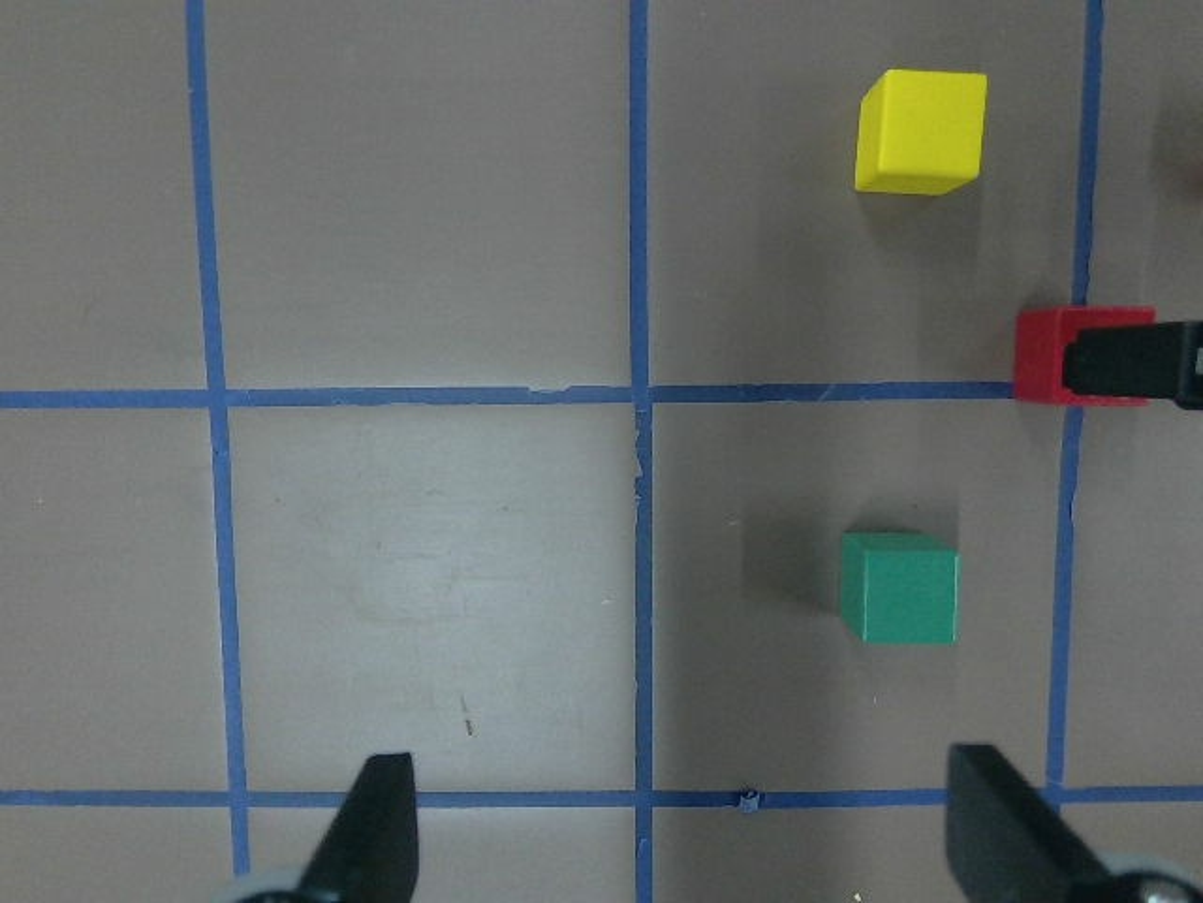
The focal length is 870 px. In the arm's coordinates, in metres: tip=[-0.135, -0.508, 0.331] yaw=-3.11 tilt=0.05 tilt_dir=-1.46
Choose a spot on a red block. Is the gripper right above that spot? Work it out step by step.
Red block: at (1046, 330)
Spot straight below the gripper: (636, 519)
Error right in the image: about 0.211 m
Error up in the image: about 0.097 m
Image right, in the arm's axes = (cos(yaw), sin(yaw)) = (cos(-3.11), sin(-3.11)) = (-1.000, -0.032)
Image up, in the arm's axes = (-sin(yaw), cos(yaw)) = (0.032, -1.000)
Move = error right * image right + error up * image up = 0.211 * (-1.000, -0.032) + 0.097 * (0.032, -1.000) = (-0.208, -0.104) m
Goal = tip + move = (-0.135, -0.508) + (-0.208, -0.104) = (-0.343, -0.612) m
Distance to move = sqrt((-0.208)^2 + (-0.104)^2) = 0.233 m
Lined up (within 0.02 m)? 0.233 >= 0.02, so no
